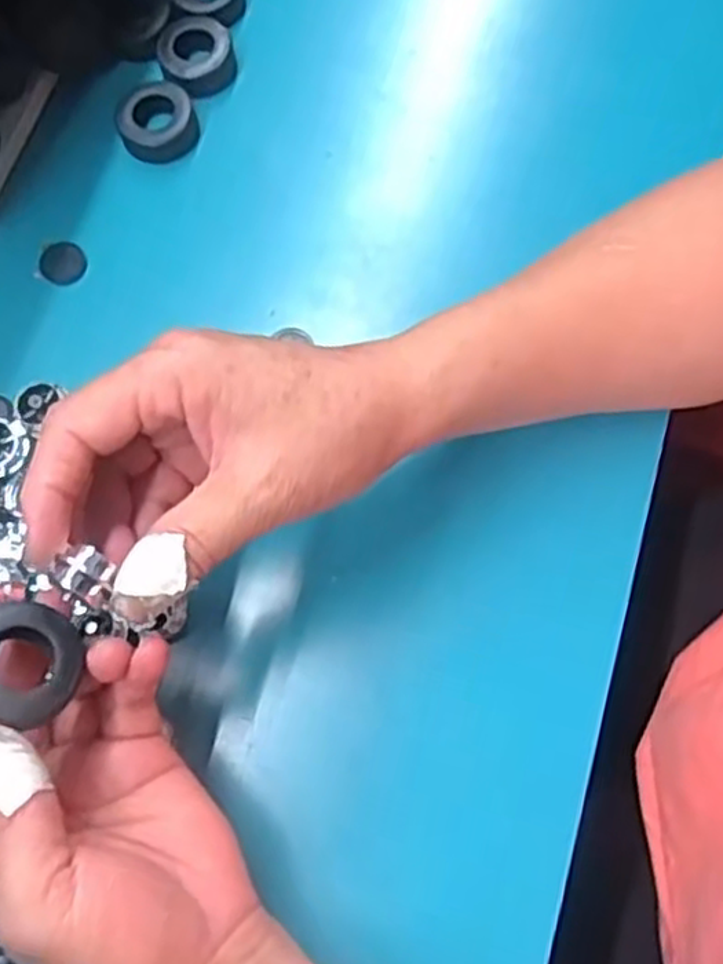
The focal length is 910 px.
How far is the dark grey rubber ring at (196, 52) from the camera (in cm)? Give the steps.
Endpoints: (196, 15), (196, 99)
Physical size ~ 4.1 cm
Size in pixels = 99 - 15 = 84 px
Depth = focal length * physical size / size in pixels = 910 * 4.1 / 84 = 44.4 cm
